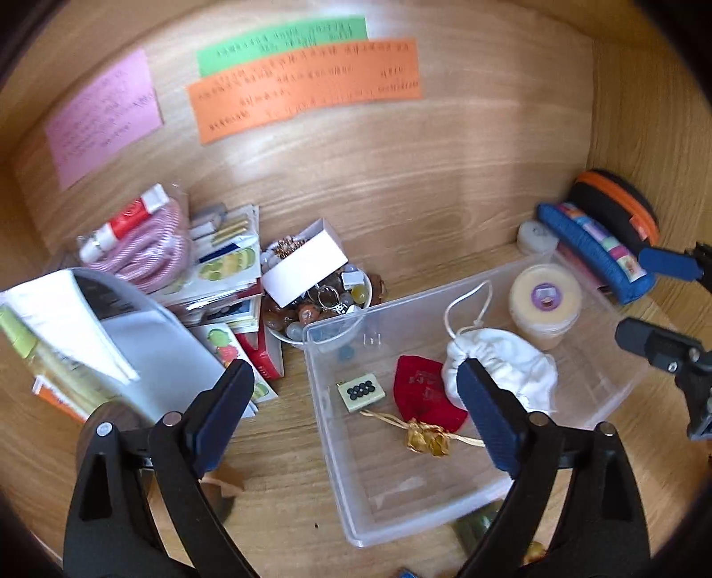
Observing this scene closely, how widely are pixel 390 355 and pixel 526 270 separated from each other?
0.503 feet

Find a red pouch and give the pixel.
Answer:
(422, 391)

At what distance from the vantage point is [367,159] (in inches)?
9.69

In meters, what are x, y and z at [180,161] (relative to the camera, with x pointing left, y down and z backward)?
(0.160, -0.115, -0.192)

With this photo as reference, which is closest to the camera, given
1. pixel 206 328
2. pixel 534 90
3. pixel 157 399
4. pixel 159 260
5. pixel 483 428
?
pixel 483 428

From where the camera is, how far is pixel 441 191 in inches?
11.35

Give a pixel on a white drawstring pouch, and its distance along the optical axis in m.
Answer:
(503, 360), 0.176 m

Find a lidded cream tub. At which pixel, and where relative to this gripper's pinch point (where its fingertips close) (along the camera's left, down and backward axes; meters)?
[545, 302], offset (-0.161, -0.022, -0.061)

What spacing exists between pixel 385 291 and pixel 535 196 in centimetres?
26.6

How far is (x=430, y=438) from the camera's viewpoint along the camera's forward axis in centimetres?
17.6

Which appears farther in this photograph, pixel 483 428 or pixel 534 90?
pixel 534 90

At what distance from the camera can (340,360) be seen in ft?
0.872

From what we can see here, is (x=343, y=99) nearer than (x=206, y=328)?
No

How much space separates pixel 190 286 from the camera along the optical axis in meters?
0.164

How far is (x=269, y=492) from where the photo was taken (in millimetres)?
174

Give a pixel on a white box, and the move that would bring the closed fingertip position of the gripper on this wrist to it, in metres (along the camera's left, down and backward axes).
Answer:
(302,262), offset (0.042, -0.055, -0.086)

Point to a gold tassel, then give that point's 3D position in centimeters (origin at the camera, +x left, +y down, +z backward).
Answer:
[425,438], at (-5.2, 11.2, -17.7)

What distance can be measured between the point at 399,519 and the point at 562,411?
173 millimetres

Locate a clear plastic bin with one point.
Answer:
(338, 489)

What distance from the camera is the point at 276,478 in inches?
7.25

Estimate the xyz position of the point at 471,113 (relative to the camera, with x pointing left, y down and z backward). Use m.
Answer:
(-0.124, -0.188, -0.232)

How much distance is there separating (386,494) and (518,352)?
152 mm

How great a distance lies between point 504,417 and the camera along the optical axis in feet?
0.227
